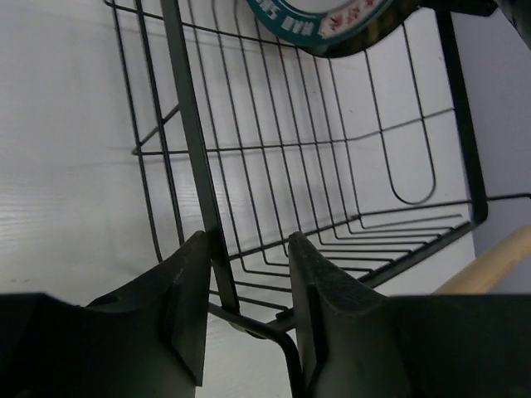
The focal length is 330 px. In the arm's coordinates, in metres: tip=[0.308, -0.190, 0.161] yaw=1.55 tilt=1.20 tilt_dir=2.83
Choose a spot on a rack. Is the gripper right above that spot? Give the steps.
Rack: at (286, 159)
Going straight down, the gripper lands at: (150, 255)
Error right in the picture ≈ 0.149 m
Error up in the picture ≈ 0.115 m
Picture right, in the arm's axes = (cos(yaw), sin(yaw)) = (cos(1.55), sin(1.55)) = (0.021, 1.000)
Picture up, in the arm's axes = (-sin(yaw), cos(yaw)) = (-1.000, 0.021)
Move = error right × picture right + error up × picture up = 0.149 × (0.021, 1.000) + 0.115 × (-1.000, 0.021) = (-0.112, 0.151) m
New position = tip + move = (0.308, -0.190) + (-0.112, 0.151) = (0.196, -0.039) m
Length of the move = √((-0.112)² + 0.151²) = 0.188 m
Lined up (within 0.02 m)? 0.188 ≥ 0.02, so no
